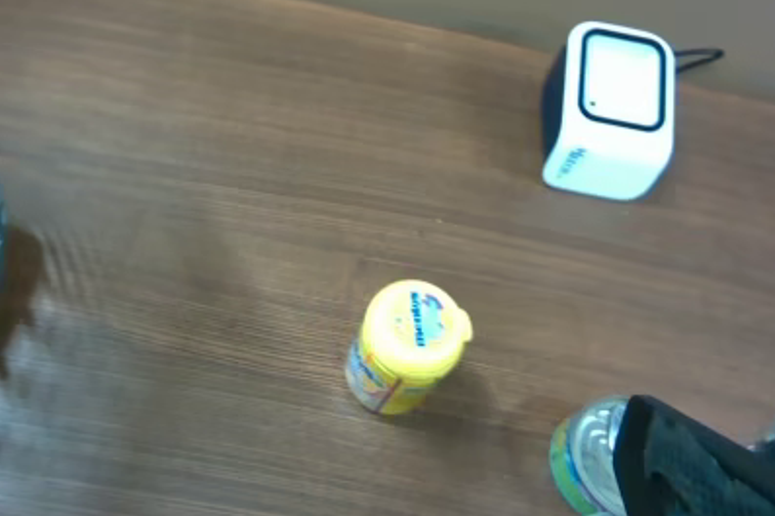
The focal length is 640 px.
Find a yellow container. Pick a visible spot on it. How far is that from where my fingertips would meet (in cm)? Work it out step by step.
Where the fingertips would meet: at (295, 433), depth ~ 9.5 cm
Yellow container: at (414, 333), depth ~ 34.5 cm
Forward = object depth - fingertip depth = 34.5 - 9.5 = 25.0 cm
Right of the fingertips ~ 6.3 cm
Down from the fingertips ~ 3.4 cm
Distance = sqrt(forward**2 + right**2 + down**2) = sqrt(25.0**2 + 6.3**2 + 3.4**2) = 26.0 cm
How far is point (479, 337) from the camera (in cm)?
45.3
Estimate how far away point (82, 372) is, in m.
0.409
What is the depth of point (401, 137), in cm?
55.1
